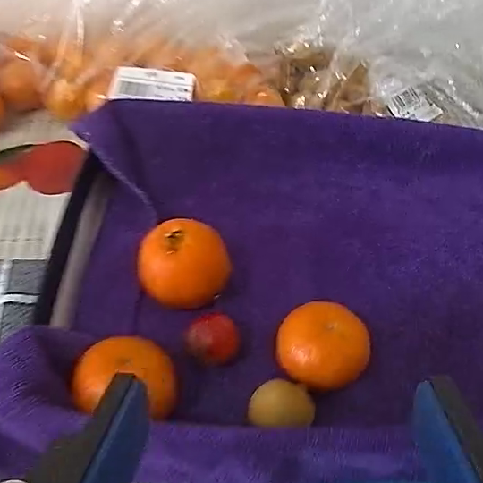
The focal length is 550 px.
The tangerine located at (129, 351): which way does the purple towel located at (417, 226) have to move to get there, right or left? Left.
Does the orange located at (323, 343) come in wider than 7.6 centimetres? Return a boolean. False
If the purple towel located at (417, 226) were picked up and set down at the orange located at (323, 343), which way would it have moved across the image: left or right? Left.
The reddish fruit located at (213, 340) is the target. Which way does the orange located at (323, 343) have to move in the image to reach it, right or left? Left.
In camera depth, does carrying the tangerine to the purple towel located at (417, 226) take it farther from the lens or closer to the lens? Farther.
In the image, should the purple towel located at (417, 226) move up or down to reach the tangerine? Down.
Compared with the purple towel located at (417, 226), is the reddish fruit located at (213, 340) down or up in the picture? Down.
